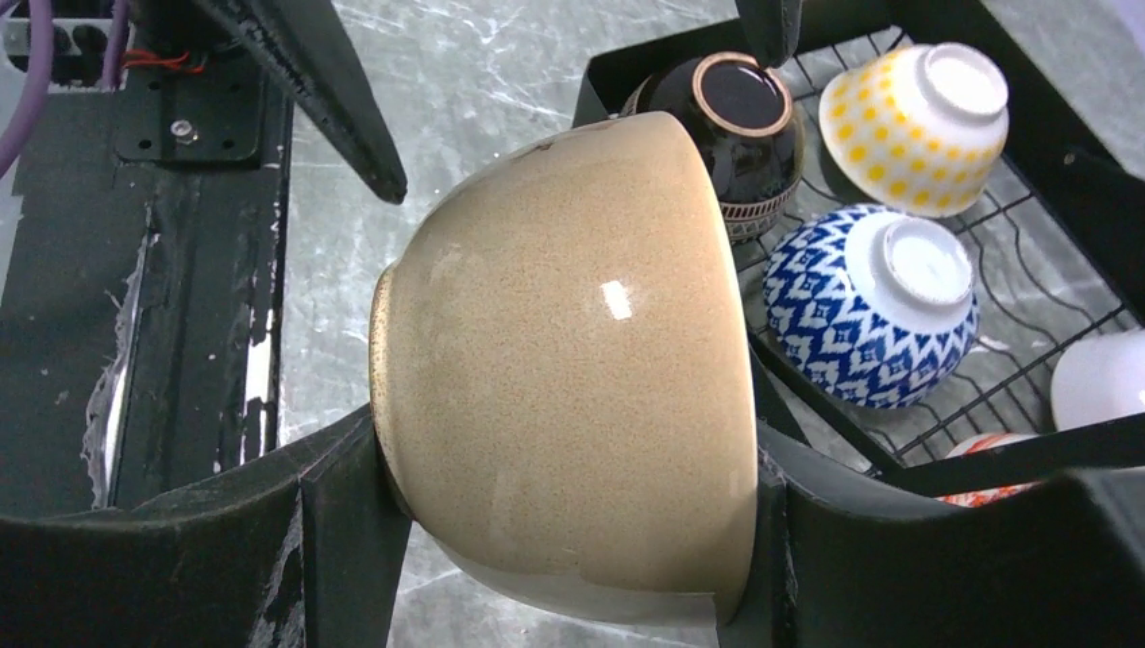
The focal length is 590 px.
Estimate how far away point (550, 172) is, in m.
0.103
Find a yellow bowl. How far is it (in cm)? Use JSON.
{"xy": [912, 111], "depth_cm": 33.8}
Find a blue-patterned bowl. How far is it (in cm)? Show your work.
Position in the image: (868, 276)
Edges: (801, 226), (949, 374)
Apparent size = sqrt((949 - 801)^2 + (374 - 226)^2) = 209 px
Real size ≈ 10.4 cm
Distance from the camera = focal length * real size / apparent size = 590 * 10.4 / 209 = 29.4 cm
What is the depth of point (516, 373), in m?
0.090
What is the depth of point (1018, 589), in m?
0.041
